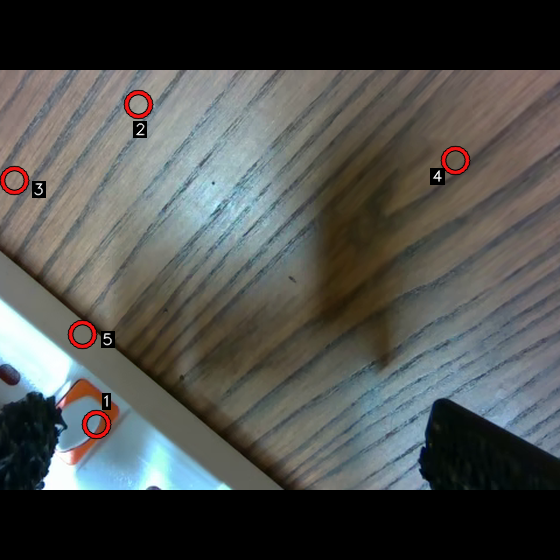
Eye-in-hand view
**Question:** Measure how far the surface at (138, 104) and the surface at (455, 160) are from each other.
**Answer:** ~88mm

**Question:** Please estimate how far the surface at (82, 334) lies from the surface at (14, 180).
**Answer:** ~52mm

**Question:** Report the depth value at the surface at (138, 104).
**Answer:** ~103mm

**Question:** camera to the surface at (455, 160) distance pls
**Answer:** ~104mm

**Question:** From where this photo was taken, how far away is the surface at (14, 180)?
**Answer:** ~110mm

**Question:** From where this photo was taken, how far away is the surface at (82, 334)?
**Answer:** ~113mm

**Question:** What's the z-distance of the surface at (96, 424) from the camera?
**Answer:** ~104mm

